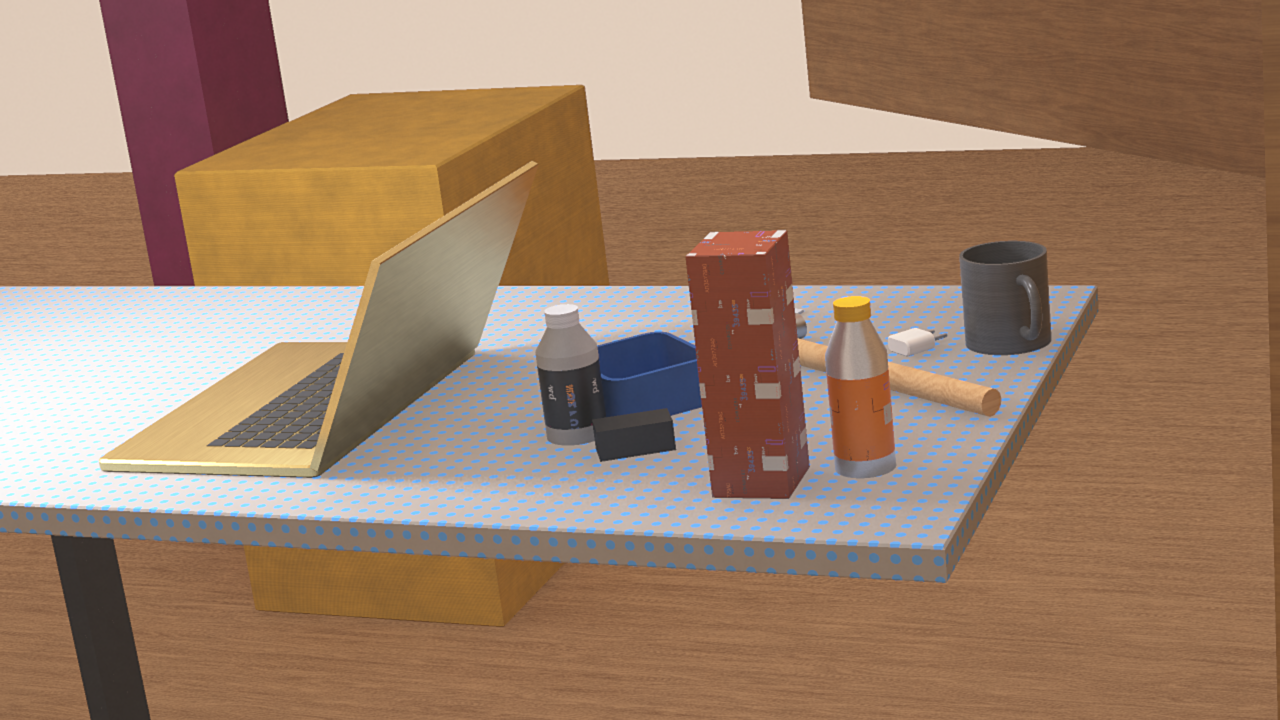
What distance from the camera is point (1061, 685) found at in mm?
3069

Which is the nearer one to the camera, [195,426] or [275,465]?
[275,465]

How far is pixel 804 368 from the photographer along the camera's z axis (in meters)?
2.00

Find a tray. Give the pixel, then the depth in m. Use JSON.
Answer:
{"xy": [652, 385], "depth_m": 1.894}

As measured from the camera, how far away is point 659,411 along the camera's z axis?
6.044ft

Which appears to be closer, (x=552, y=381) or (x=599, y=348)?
(x=552, y=381)

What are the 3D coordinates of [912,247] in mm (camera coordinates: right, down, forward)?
(701, -289, 5395)

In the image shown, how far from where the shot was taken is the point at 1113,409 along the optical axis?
412.0 centimetres

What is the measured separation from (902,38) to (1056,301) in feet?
15.95

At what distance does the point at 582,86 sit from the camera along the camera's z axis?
374.7 cm

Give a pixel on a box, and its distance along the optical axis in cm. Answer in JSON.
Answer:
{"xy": [748, 363], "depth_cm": 166.0}

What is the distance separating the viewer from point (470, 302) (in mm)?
2062

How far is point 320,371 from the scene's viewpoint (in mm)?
2119

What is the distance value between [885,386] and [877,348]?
0.109 ft

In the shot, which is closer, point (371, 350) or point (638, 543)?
point (638, 543)

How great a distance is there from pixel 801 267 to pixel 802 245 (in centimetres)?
21.1

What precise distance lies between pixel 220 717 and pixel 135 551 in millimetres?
798

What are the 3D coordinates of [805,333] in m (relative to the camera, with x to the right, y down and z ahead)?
(0.163, -0.026, 2.072)

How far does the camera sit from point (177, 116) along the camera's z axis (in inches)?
148.14
